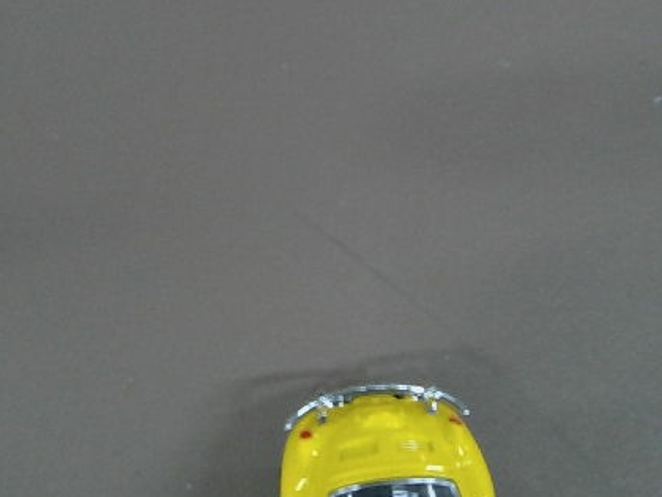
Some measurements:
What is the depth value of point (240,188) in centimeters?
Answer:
About 24.2 centimeters from the camera.
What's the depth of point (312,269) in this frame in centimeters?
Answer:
The depth is 23.8 centimeters.
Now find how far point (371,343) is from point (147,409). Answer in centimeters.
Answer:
Approximately 7.2 centimeters.
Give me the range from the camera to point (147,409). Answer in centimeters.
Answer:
22.5 centimeters or so.
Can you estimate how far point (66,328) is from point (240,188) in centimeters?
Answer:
Roughly 7.0 centimeters in a straight line.
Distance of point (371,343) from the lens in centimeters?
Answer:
23.3 centimeters, roughly.
